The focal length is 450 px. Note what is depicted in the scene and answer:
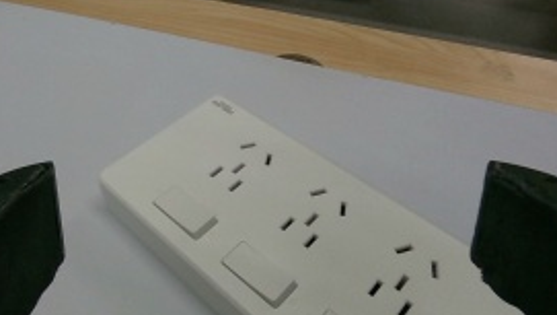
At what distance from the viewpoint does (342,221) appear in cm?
20.0

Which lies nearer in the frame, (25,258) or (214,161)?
(25,258)

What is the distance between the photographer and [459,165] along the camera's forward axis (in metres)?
0.261

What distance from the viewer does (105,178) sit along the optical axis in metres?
0.208

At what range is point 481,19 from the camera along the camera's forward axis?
1581 millimetres

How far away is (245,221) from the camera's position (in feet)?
0.644

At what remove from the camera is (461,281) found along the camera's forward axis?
185 millimetres

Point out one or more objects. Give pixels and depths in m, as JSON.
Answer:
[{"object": "white power strip", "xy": [307, 252], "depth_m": 0.188}]

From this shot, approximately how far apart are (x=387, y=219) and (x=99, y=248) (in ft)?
0.442

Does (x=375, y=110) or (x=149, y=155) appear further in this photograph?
(x=375, y=110)

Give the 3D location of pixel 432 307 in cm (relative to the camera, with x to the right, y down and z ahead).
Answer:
(5.7, 5.6, 17.6)

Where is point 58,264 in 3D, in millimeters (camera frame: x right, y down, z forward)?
(-44, 21, 85)

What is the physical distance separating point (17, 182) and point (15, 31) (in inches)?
12.64

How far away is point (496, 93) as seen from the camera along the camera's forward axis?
34.1cm

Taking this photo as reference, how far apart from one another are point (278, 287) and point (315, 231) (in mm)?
32

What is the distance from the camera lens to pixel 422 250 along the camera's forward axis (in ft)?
0.634

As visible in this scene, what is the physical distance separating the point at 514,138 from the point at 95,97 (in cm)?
26.0

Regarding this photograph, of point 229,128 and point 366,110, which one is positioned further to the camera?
point 366,110
